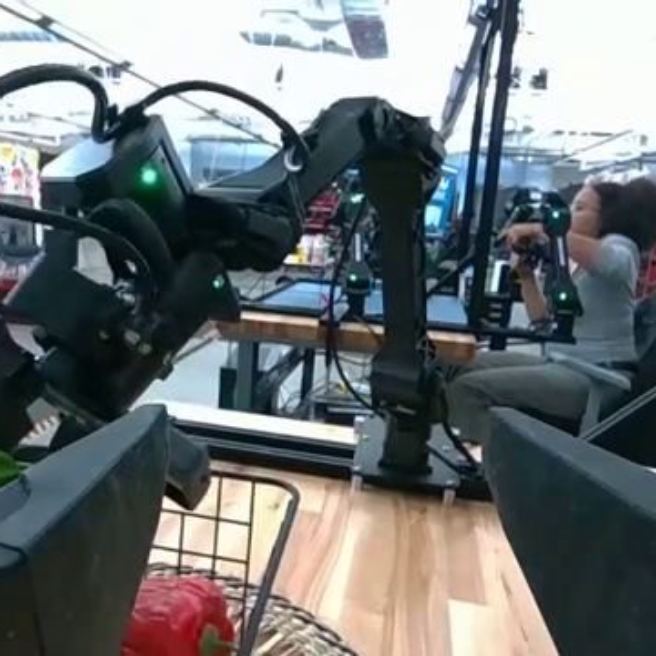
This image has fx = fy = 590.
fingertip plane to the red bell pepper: 6.9 in
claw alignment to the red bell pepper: Left: 2.9 in, then down: 9.1 in
